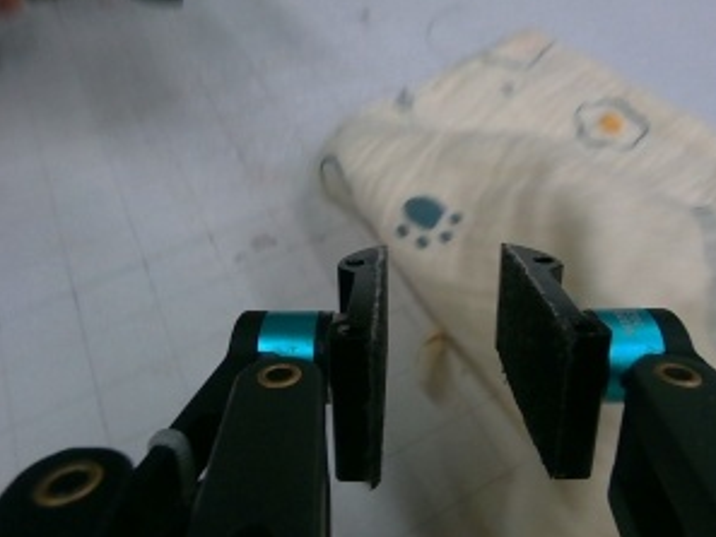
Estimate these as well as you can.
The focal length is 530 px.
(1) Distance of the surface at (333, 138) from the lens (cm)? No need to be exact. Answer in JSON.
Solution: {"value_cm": 21}
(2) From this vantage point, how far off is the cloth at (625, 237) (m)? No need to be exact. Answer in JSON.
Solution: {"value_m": 0.18}
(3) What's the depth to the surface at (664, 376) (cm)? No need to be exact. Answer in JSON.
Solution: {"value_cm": 7}
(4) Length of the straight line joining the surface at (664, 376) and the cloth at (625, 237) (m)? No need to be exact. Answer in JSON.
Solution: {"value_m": 0.13}
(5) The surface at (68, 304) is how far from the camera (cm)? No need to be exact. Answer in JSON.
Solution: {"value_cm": 17}
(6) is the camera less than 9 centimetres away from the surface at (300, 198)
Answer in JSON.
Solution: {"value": false}
